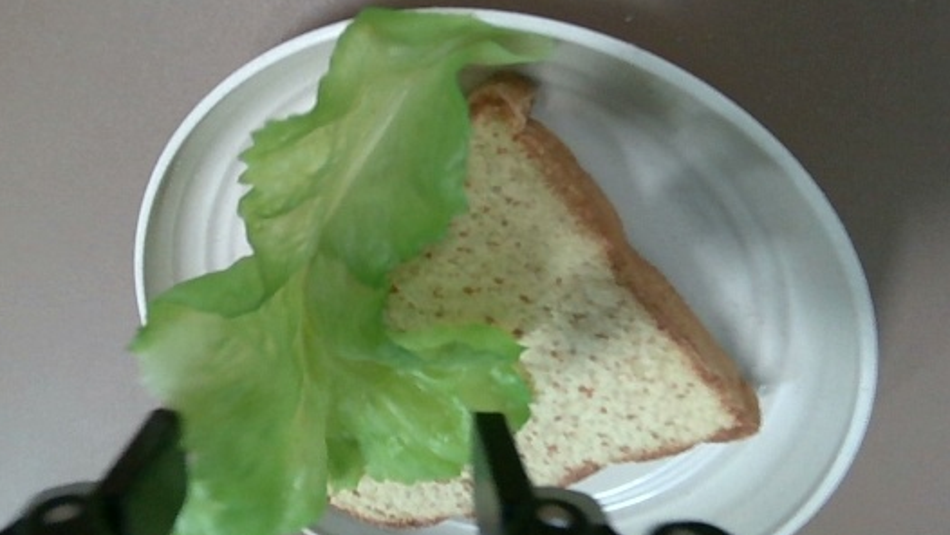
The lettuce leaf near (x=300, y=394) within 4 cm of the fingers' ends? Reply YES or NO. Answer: YES
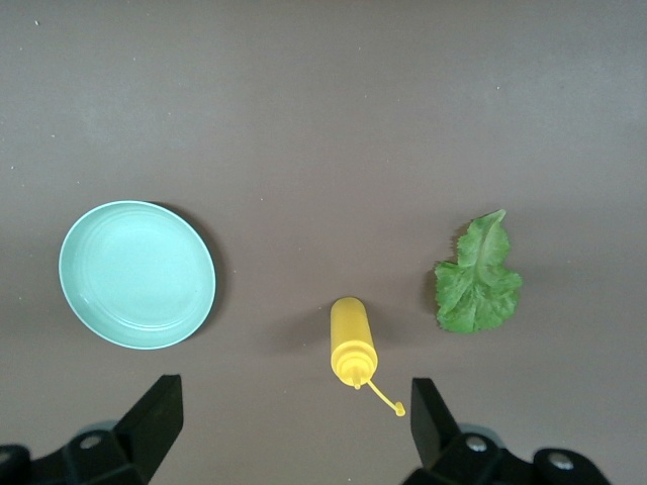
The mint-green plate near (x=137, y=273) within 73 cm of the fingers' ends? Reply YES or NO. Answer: YES
